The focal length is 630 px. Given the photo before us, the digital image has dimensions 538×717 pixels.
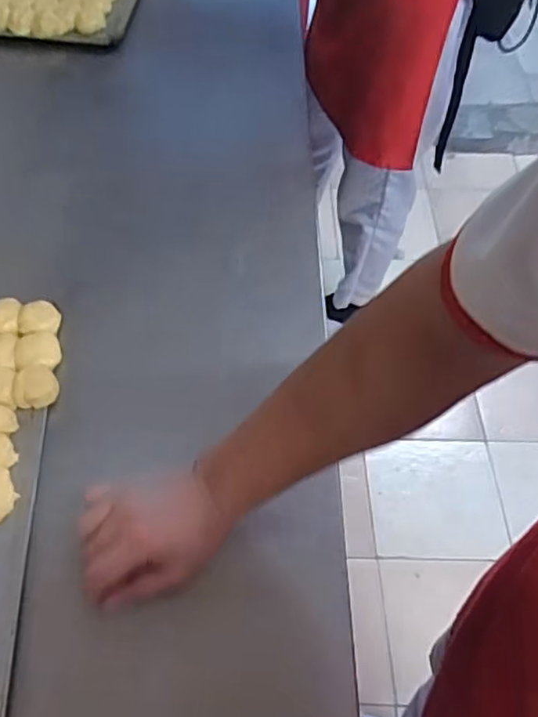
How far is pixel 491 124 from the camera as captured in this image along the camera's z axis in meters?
2.50

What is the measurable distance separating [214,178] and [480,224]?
55.3 centimetres

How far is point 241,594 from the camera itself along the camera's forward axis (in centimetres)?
50.6

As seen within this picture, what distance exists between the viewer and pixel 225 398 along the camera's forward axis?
2.064 ft

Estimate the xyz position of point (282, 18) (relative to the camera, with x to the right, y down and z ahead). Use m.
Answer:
(0.010, -0.508, 1.040)

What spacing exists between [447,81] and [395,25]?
13.2cm

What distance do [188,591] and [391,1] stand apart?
930 mm

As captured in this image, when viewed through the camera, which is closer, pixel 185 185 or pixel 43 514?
pixel 43 514

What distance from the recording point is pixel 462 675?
0.53m

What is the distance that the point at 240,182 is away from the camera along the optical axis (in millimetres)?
823

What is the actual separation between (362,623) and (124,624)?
94.2 centimetres

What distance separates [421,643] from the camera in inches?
50.87

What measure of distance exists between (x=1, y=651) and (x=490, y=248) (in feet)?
1.42

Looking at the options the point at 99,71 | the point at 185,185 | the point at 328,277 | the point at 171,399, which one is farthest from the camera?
the point at 328,277

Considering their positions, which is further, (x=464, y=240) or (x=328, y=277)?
(x=328, y=277)

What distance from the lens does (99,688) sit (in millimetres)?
448

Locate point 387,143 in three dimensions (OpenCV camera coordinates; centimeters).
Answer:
(19.7, -36.7, 120.3)

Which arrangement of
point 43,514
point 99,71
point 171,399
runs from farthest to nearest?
point 99,71 → point 171,399 → point 43,514

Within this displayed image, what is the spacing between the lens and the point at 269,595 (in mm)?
509

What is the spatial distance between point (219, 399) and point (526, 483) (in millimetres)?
1276

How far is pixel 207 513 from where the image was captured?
0.47 m

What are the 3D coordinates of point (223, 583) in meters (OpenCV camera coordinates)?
(-0.040, 0.191, 0.509)
